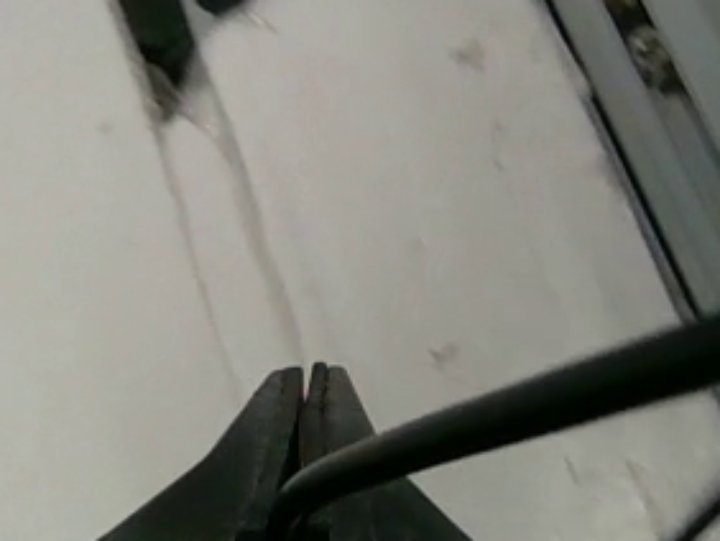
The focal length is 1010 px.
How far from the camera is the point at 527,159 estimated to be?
22.5 cm

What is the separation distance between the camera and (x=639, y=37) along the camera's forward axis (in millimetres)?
220

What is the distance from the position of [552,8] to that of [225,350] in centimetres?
12.5

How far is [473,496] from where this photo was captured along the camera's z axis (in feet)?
0.744

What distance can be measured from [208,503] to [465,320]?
142 mm

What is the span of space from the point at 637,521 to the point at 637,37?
0.339 feet

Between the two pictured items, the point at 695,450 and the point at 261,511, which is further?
the point at 695,450

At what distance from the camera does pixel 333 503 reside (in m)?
0.095

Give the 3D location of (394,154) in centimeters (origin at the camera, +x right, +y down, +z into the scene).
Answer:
(0.8, -2.8, 24.3)

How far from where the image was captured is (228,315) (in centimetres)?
27.9

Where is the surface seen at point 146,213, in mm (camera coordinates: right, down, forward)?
(-64, -17, 301)

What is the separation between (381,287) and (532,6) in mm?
74

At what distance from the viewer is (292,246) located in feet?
0.851

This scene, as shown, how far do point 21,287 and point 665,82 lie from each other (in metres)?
0.215

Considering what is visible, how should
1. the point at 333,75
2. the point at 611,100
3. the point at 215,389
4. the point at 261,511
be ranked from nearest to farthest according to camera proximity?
the point at 261,511, the point at 611,100, the point at 333,75, the point at 215,389

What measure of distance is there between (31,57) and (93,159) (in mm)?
48

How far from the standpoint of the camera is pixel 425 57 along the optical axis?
0.240 metres

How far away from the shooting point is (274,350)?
26.8 centimetres

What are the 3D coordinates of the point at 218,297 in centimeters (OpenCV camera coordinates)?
(-4.0, 0.7, 28.2)

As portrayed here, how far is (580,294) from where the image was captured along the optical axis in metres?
0.216

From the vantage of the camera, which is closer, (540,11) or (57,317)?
(540,11)

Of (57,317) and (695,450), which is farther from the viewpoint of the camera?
(57,317)

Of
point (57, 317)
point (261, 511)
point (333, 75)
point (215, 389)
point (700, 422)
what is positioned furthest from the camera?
point (57, 317)
